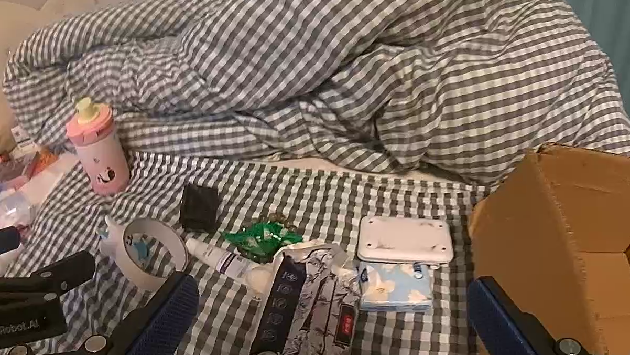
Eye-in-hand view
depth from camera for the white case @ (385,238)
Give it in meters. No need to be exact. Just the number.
0.36
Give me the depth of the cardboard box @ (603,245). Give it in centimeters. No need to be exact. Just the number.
31
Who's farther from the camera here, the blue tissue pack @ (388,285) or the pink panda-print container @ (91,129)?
pink panda-print container
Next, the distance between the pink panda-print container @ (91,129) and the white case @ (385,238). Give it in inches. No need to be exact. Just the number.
18
